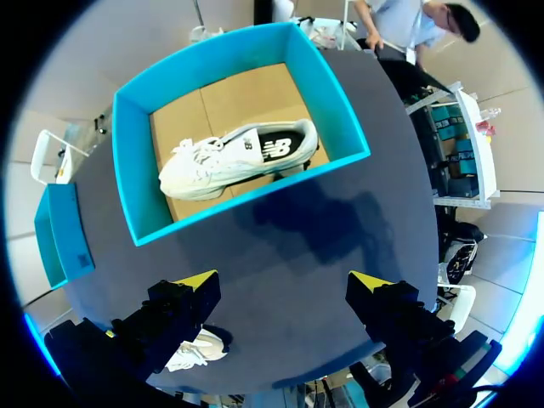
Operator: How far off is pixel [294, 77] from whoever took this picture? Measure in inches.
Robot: That's 12.9 in.
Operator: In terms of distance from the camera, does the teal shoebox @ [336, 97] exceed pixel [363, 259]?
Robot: no
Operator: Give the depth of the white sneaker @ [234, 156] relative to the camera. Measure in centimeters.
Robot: Depth: 24.1 cm.
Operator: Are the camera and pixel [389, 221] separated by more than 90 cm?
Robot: no
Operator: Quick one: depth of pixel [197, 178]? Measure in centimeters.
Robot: Looks like 25.5 cm.
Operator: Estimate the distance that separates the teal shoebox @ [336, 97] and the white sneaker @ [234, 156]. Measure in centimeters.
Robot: approx 18.1 cm
